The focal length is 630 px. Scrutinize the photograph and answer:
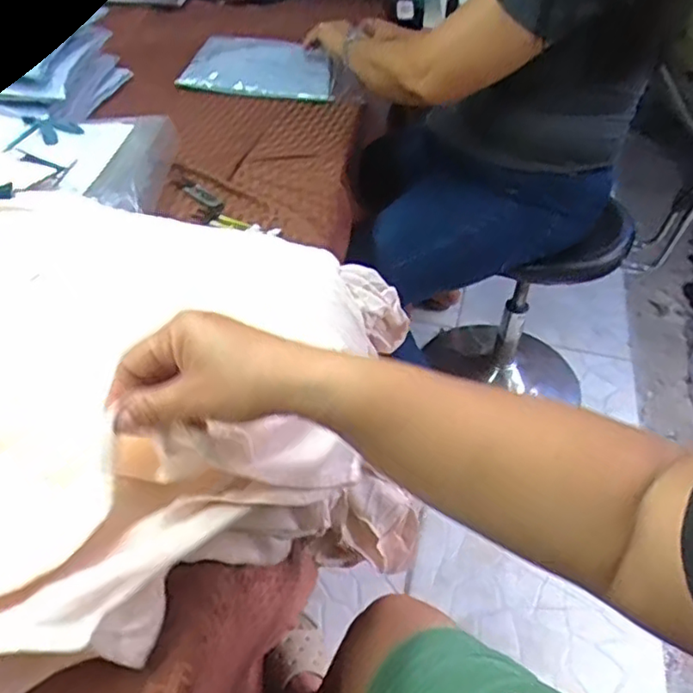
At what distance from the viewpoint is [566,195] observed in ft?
3.176

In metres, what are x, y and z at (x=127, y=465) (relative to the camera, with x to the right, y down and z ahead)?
(-0.138, 0.075, 0.397)

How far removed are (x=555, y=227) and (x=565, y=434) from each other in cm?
76.6

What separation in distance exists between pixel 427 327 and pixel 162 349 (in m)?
1.385

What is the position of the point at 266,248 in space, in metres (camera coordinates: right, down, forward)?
(-0.075, -0.091, 0.584)

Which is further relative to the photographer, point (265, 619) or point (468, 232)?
point (468, 232)

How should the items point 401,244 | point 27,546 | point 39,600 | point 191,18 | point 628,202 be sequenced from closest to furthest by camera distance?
point 39,600 < point 27,546 < point 401,244 < point 191,18 < point 628,202

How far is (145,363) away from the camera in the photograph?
1.137ft

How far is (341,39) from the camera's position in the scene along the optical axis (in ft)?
3.513

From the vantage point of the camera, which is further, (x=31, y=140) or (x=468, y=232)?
(x=468, y=232)

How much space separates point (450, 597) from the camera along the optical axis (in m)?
1.086

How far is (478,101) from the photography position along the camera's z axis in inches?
35.60

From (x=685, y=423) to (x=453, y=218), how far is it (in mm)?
823

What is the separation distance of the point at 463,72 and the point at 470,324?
2.978 feet

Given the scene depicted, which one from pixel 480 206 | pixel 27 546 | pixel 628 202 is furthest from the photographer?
pixel 628 202

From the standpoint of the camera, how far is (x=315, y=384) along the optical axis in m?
0.323

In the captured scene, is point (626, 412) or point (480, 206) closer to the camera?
point (480, 206)

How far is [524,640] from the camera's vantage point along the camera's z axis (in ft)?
3.434

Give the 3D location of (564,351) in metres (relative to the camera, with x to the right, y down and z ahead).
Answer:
(0.557, 0.012, 1.608)

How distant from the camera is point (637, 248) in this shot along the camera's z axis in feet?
3.976

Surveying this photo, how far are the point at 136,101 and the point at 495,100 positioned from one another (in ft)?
1.821

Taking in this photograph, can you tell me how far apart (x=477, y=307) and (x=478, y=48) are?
89.1 centimetres

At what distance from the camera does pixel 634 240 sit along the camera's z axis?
1.221 metres
